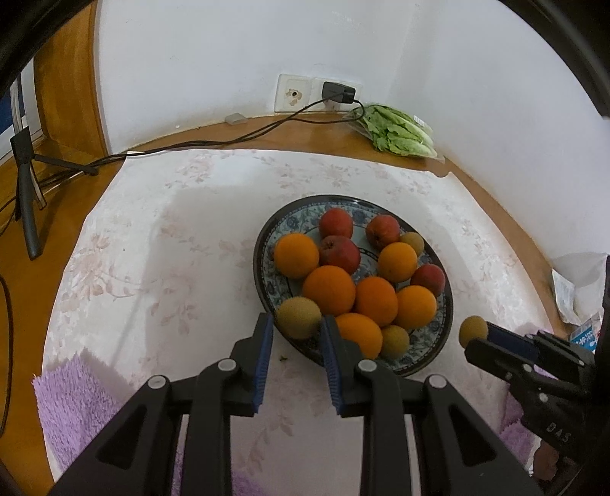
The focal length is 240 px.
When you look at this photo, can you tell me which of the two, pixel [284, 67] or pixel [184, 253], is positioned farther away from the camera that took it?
pixel [284, 67]

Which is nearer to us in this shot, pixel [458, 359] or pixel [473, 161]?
pixel [458, 359]

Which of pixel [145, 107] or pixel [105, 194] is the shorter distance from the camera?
pixel [105, 194]

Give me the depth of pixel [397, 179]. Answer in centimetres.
around 32.8 centimetres

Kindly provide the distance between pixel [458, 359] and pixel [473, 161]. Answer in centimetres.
around 59.2 centimetres

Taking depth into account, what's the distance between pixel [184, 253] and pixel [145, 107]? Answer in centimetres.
around 28.9 centimetres

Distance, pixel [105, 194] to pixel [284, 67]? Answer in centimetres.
around 39.5 centimetres

